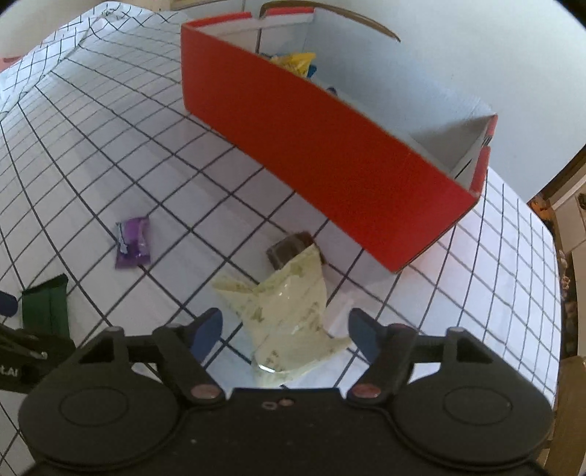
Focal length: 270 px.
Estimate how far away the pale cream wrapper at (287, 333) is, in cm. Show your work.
Actual size ~ 5.9 cm
Endpoints: (268, 277), (301, 375)
Size in the image = sqrt((301 - 268)**2 + (375 - 277)**2) = 103 px
Depth = focal length * actual size / size in the image = 270 * 5.9 / 103 = 15.5 cm
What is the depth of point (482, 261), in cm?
24.5
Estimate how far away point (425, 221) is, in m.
0.154
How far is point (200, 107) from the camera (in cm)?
24.1
